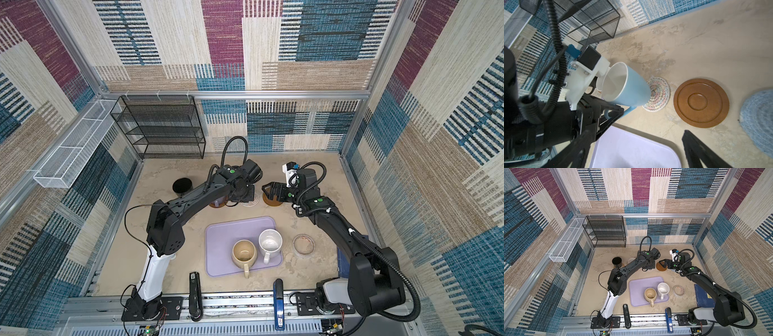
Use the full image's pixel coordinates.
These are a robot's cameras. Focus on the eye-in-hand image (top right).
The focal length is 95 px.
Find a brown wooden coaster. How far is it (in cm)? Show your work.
Location: (701, 102)
Edges: (690, 124), (711, 81)
Apparent size = sqrt((711 - 690)^2 + (124 - 81)^2) = 48 px
Real size: about 10.7 cm
Depth = focal length * real size / apparent size = 95 * 10.7 / 48 = 21.2 cm
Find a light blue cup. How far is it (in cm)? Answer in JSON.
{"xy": [625, 85], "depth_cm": 17.4}
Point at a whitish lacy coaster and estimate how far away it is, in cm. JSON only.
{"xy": [658, 95], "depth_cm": 29.0}
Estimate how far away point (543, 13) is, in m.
0.56
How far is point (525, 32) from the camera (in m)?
0.52
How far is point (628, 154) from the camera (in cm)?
28.7
